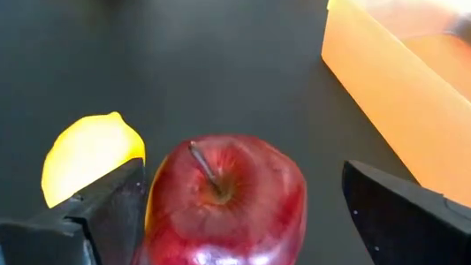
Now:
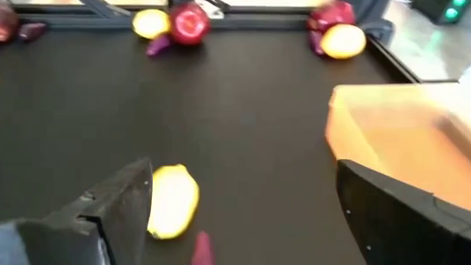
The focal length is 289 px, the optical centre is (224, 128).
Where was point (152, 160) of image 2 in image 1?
[72, 111]
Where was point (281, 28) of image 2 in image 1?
out of view
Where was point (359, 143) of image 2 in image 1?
[378, 48]
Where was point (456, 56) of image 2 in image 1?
out of view
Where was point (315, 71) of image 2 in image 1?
out of view
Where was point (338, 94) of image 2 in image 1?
out of view
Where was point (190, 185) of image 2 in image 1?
[125, 137]
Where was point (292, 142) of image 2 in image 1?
[276, 67]
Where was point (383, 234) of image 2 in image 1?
on the gripper
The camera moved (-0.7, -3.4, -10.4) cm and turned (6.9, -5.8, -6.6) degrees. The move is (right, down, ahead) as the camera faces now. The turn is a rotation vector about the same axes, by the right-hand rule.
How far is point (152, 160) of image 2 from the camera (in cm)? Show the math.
In image 1: (72, 111)
Lens distortion: small
Without the rotation = (72, 111) rotated by (-6.9, 5.8, 6.6) degrees = (109, 131)
Shift in x = 109 - 152 = -43 px
Pixels from centre = 109 - 224 = -115 px
Depth = (focal length * move right - pixels from centre * move ahead) / shift = (289 * (-0.7) - (-115) * (-10.4)) / (-43) = (-202.3 - 1196) / (-43) = -1398.3 / (-43) = 32.5 cm
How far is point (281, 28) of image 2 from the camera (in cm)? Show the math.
In image 1: out of view, so can't triangulate
Depth by eye ≈ 60.8 cm
